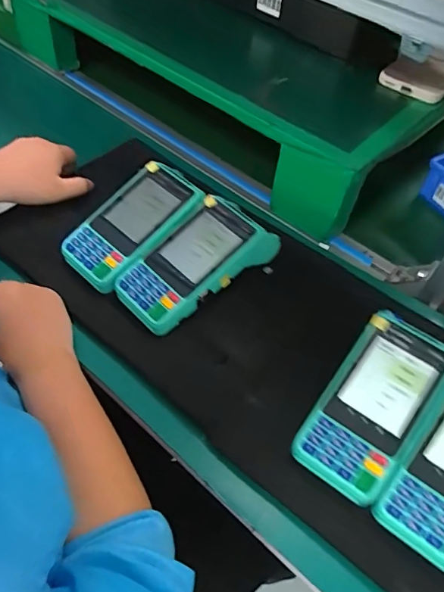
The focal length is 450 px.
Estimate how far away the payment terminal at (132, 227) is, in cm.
48.1
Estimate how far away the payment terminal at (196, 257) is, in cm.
46.2
